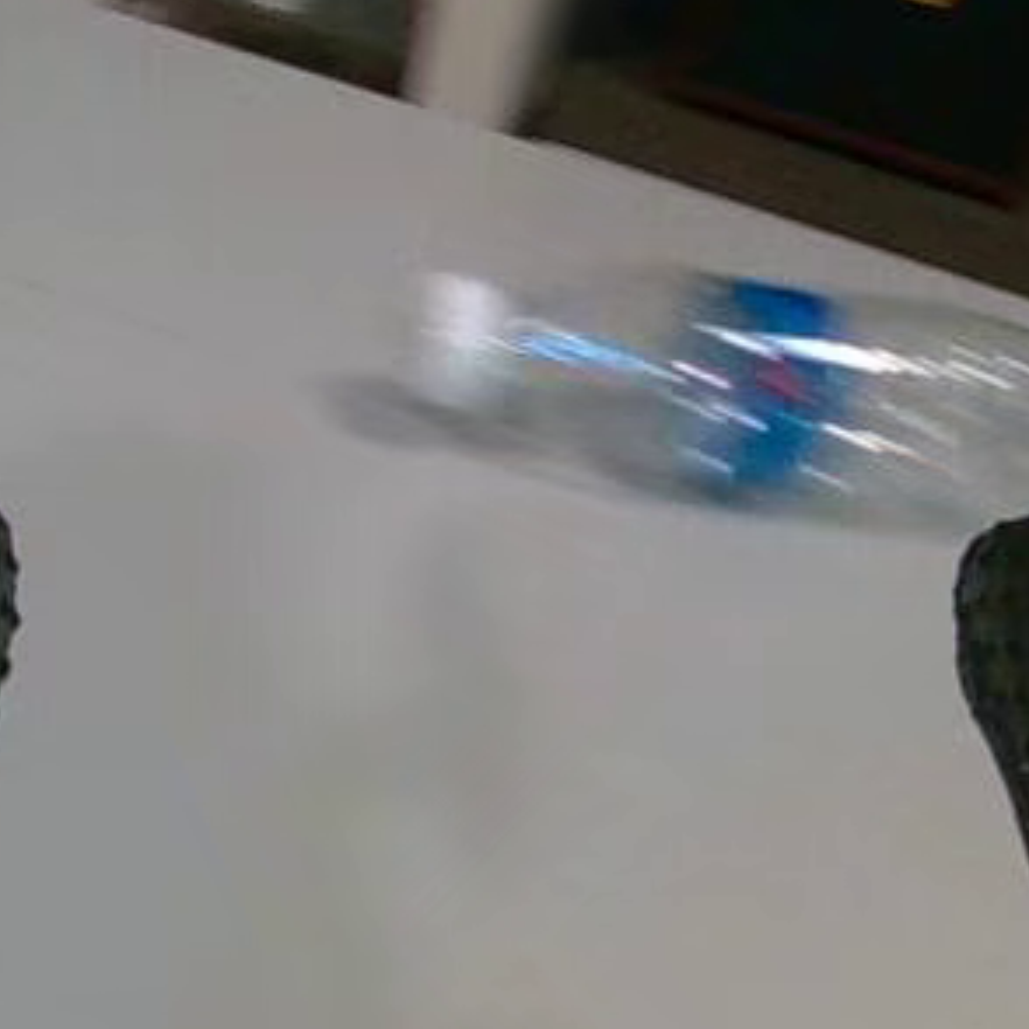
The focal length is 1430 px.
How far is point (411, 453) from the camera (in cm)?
32.5
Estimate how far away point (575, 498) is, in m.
0.321
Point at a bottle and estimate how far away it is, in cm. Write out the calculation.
Position in the image: (715, 390)
Endpoints: (728, 502), (759, 280)
Apparent size = sqrt((759 - 728)^2 + (502 - 280)^2) = 224 px
Physical size: about 5.3 cm
Depth = focal length * physical size / apparent size = 1430 * 5.3 / 224 = 33.8 cm
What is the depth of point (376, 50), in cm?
99.6
